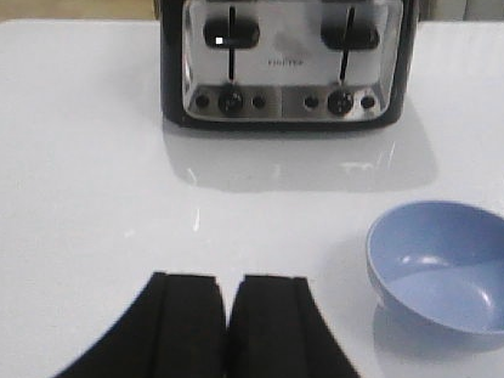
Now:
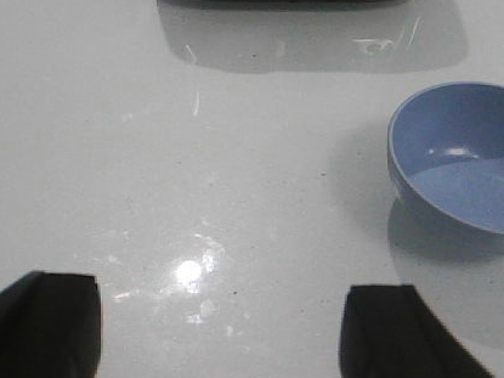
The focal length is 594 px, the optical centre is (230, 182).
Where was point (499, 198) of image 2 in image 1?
[469, 301]
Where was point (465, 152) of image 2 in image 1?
[437, 261]
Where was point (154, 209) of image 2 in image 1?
hidden
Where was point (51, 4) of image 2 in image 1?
[70, 135]
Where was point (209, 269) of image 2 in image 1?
hidden
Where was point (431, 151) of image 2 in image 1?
[406, 260]
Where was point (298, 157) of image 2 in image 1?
[289, 266]
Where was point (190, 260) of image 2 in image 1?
hidden
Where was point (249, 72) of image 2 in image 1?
[244, 192]
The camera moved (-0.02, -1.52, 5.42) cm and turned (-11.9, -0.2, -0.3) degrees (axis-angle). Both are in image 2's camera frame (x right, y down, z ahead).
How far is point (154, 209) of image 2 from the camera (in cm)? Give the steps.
Match in image 1: hidden, so can't triangulate
Depth by eye ≈ 42.4 cm
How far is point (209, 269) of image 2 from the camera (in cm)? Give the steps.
Match in image 1: hidden, so can't triangulate
Depth by eye ≈ 39.3 cm
